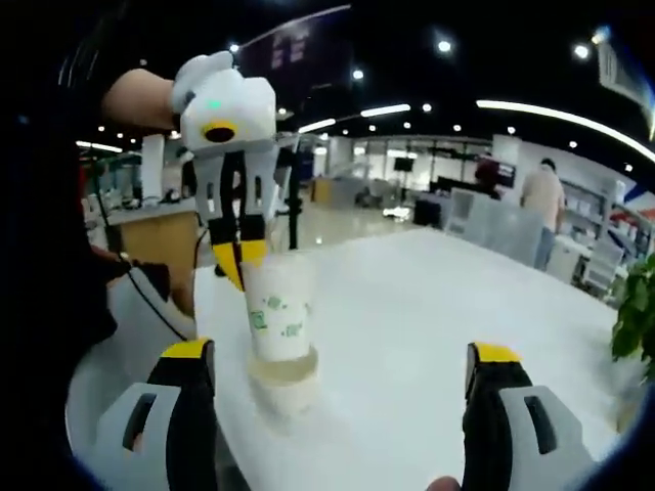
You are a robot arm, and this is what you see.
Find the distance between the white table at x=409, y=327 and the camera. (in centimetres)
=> 39.6 cm
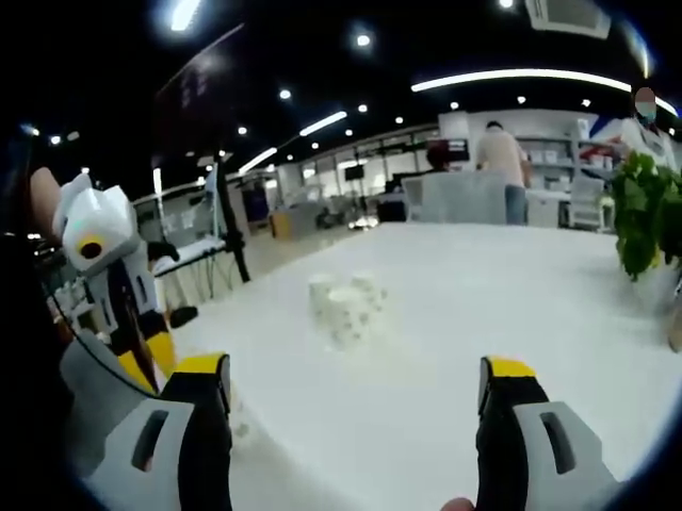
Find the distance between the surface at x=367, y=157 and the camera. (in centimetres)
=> 544.4 cm
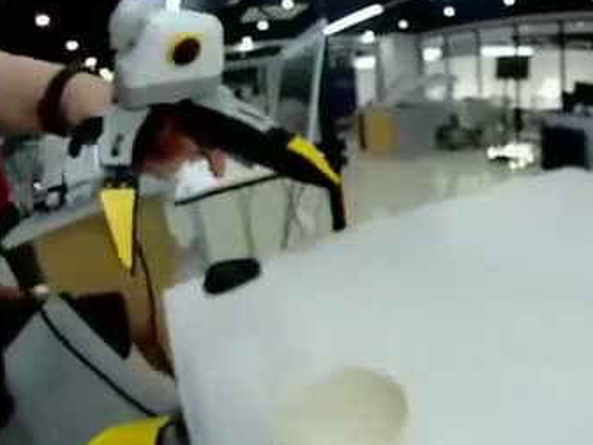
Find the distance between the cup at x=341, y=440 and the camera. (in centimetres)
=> 15.5 cm
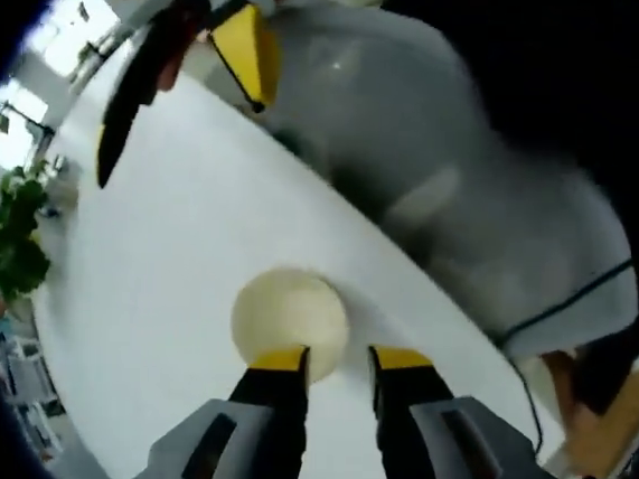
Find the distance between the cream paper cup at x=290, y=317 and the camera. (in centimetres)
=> 12.8 cm
